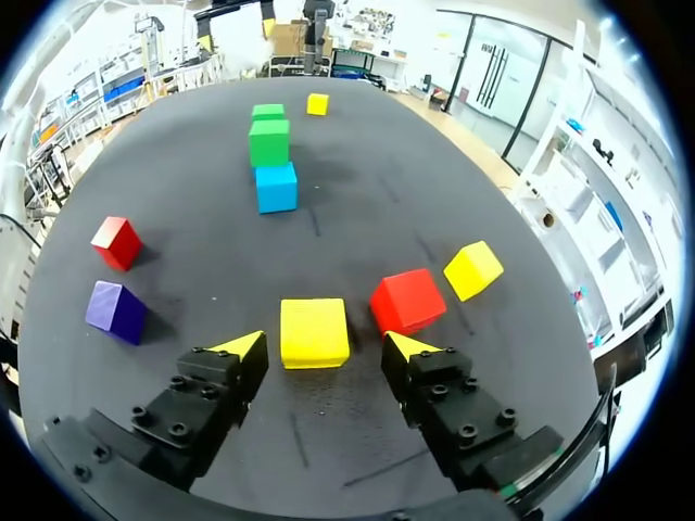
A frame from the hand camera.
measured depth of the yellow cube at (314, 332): 9.9 cm
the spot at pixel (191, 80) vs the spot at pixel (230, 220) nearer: the spot at pixel (230, 220)
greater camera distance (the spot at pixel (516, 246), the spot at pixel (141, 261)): the spot at pixel (516, 246)
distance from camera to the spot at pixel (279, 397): 10.3 cm
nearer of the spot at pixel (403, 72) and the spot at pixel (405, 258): the spot at pixel (405, 258)
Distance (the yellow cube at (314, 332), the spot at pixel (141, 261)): 15.1 cm
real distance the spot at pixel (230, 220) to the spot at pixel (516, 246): 29.9 cm
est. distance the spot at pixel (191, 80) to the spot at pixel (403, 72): 401.4 cm
